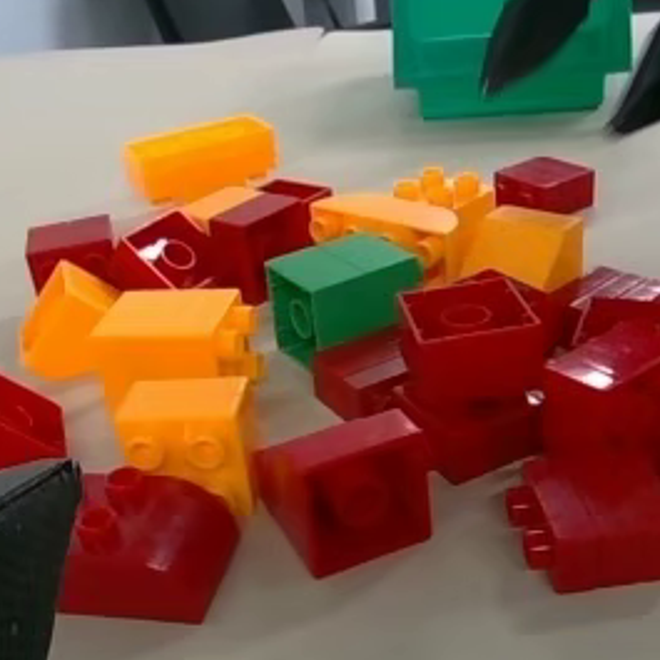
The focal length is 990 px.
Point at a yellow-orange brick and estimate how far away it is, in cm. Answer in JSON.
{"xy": [185, 429], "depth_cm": 23.0}
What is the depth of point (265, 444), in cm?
27.7
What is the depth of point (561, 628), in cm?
20.4
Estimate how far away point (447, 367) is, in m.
0.239
